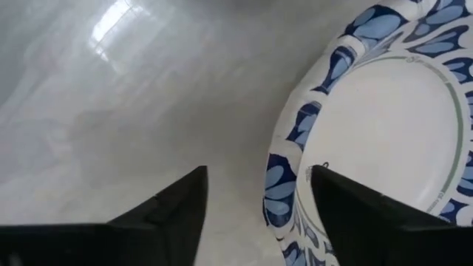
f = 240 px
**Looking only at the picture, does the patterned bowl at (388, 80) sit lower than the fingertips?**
no

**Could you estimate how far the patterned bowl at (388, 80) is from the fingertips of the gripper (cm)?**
10.5 cm

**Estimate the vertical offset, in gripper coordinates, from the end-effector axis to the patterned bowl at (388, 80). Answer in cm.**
up: 3.7 cm

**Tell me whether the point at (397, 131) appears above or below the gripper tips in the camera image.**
above

